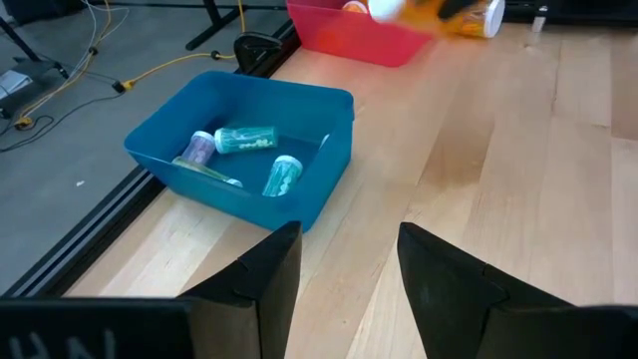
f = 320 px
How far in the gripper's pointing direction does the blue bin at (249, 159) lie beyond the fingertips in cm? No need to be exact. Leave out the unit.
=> 24
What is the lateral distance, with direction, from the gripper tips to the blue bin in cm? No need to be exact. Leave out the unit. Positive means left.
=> +9
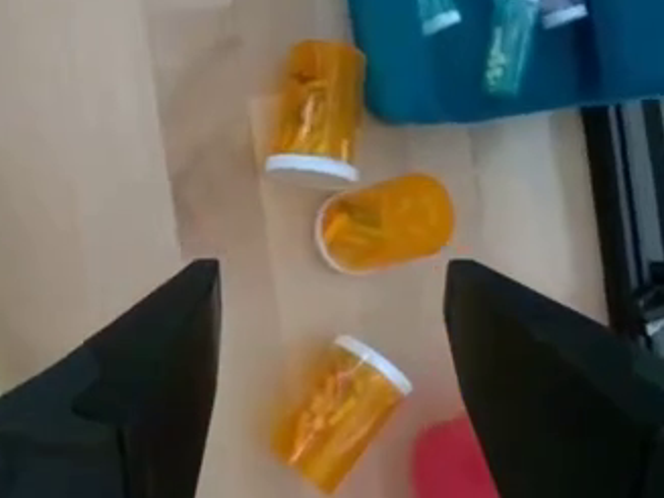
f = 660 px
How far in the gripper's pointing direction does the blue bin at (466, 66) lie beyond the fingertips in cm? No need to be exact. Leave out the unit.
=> 31
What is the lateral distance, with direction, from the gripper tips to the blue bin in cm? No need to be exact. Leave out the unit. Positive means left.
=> -12
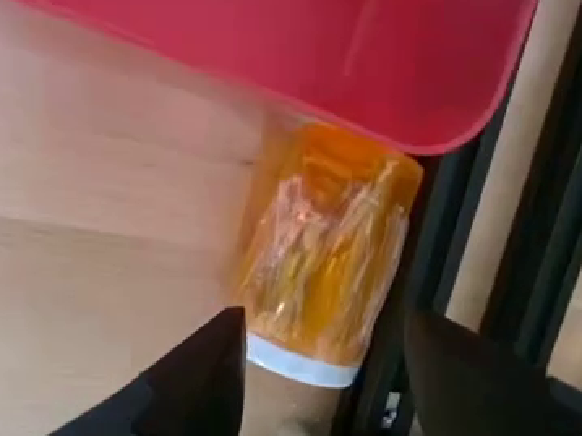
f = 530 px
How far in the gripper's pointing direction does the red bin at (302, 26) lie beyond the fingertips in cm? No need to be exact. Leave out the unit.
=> 8
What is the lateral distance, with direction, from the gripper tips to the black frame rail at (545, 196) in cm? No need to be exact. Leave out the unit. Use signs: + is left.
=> -9
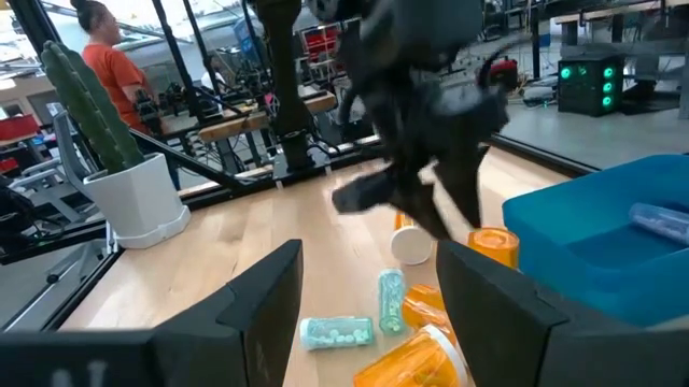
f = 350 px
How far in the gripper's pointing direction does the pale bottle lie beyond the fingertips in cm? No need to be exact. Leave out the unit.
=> 21
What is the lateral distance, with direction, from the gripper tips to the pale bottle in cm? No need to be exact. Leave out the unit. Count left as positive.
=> -29
